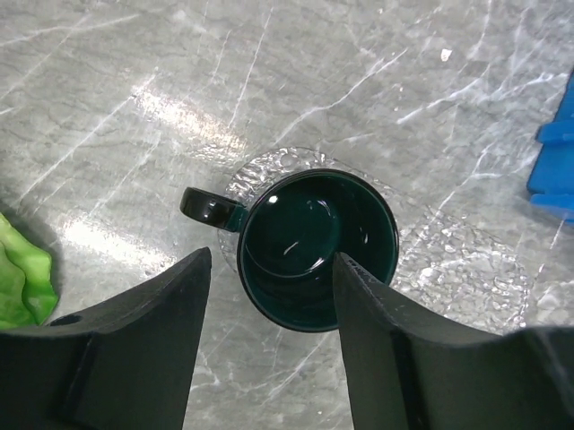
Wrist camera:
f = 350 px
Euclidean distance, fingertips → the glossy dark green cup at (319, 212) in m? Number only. 0.113
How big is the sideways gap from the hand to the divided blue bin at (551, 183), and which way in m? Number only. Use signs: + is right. +0.226
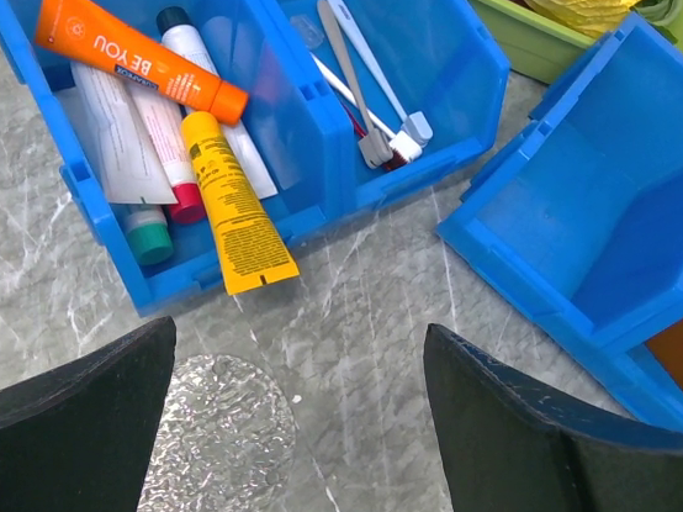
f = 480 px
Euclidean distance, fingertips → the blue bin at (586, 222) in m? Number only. 0.420
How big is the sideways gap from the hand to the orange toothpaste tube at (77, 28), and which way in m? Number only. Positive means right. -0.163
